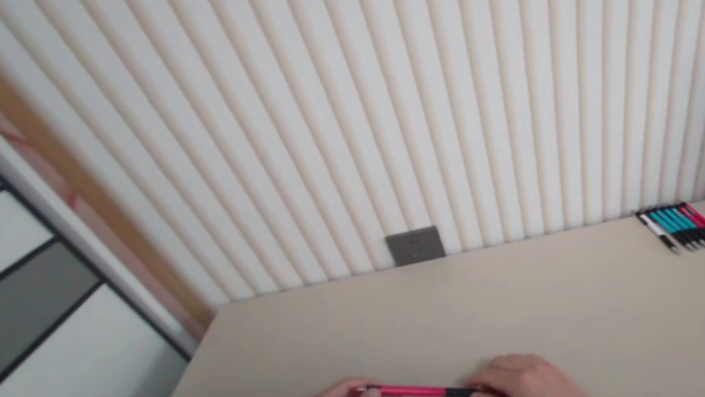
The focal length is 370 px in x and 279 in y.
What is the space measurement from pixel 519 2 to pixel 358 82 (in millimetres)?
248

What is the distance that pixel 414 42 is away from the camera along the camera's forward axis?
41.4 centimetres

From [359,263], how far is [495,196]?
27.9cm

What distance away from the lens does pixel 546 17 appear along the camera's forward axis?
0.375m

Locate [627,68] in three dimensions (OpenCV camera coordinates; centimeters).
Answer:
(39.3, -24.2, 41.8)

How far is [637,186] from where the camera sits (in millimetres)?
580

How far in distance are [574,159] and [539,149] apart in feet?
0.243

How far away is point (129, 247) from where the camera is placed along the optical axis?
690mm

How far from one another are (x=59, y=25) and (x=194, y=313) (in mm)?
611

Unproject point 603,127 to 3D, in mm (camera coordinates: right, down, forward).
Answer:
(394, -138, 493)

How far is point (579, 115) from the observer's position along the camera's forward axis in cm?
47.9

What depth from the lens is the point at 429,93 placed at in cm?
46.6

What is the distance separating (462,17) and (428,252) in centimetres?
50.8

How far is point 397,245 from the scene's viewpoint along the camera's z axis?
662 millimetres

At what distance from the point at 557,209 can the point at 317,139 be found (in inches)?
17.45

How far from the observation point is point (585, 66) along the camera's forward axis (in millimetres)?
420

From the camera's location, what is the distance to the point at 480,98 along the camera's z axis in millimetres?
464

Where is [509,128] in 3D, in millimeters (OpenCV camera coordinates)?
(229, -132, 500)
